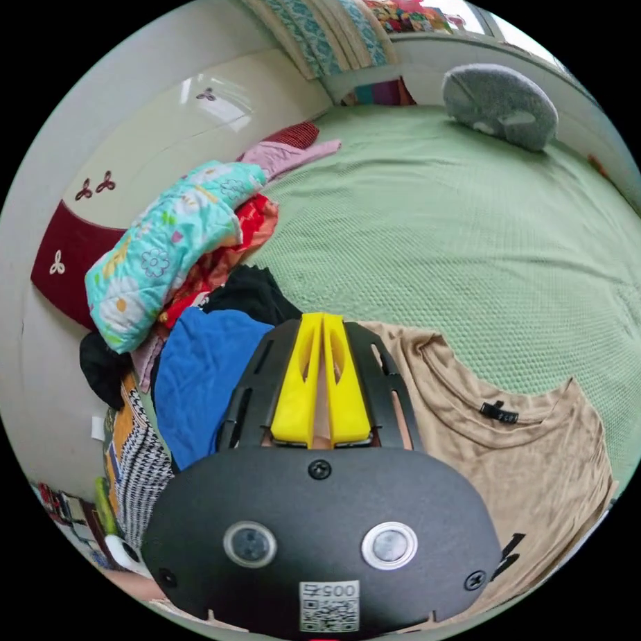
**Depth to the surface at (245, 331), please.**
about 258 mm

**Of the surface at (168, 398) and the surface at (452, 366), which is a longer way from the camera?**
the surface at (168, 398)

**How far back from the lens is the surface at (204, 314)?**
about 329 mm

**If I'm looking through this camera, how far away is the surface at (358, 423)?**
about 62 mm

**Tell me the distance from the viewpoint to the surface at (378, 271).**
about 255 mm

